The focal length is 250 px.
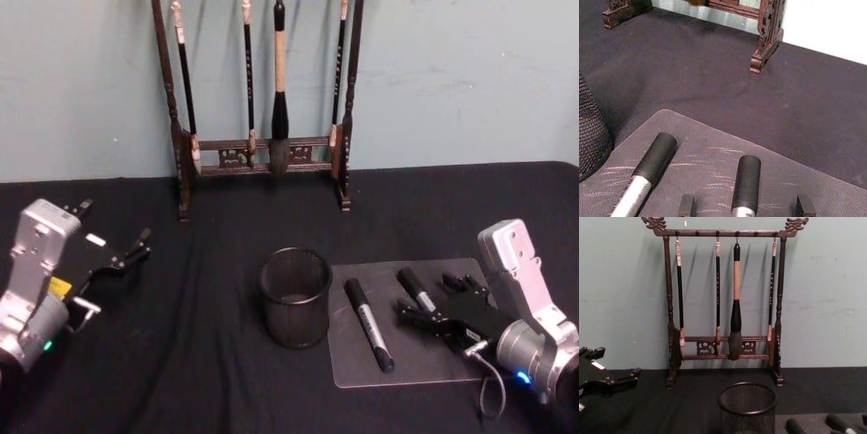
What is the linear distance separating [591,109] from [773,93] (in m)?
0.190

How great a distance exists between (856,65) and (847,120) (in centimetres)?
12.0

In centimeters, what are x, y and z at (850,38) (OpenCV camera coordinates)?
(17.6, -9.5, 34.3)

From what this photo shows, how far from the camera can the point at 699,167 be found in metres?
0.219

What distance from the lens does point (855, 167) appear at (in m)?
0.221

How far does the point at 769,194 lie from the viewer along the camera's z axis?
200mm

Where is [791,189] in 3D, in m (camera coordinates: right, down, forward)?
(0.056, 0.067, 0.203)

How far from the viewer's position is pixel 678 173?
21.4 centimetres

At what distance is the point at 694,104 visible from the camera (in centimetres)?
28.1

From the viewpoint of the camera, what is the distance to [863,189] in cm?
20.5

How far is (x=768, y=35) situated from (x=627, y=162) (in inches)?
8.84

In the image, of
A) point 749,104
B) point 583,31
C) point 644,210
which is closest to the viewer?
point 644,210

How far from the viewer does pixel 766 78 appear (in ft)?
1.056

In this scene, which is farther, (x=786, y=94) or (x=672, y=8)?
(x=672, y=8)

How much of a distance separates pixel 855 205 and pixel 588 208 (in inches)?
8.20

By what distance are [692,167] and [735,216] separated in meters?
0.065

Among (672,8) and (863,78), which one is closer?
(863,78)

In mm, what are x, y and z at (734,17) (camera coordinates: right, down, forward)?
(19, -150, 423)

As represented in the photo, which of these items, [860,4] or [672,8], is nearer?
[860,4]

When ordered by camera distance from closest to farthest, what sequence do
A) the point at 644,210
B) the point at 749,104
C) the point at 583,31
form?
the point at 644,210, the point at 749,104, the point at 583,31

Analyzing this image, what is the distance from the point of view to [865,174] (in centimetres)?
21.6

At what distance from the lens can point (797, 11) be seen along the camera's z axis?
0.361m
